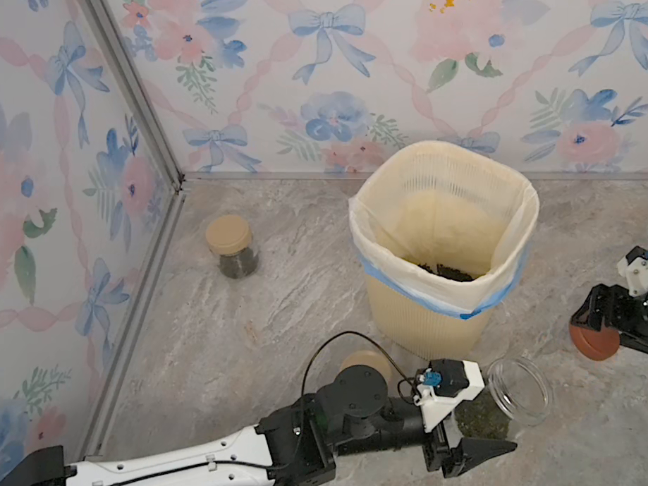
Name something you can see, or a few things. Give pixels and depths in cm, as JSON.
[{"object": "translucent bin liner blue band", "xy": [445, 234], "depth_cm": 99.7}]
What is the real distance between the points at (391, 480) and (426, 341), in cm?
24.6
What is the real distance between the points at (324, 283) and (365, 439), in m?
0.525
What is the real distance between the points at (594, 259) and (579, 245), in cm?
4.9
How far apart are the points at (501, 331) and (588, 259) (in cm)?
26.2
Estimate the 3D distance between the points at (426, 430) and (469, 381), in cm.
9.2
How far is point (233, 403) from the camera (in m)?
0.900
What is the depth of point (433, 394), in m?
0.552
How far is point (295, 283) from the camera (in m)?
1.053
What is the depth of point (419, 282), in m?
0.719
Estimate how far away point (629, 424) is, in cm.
87.6
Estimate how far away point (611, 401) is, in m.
0.904
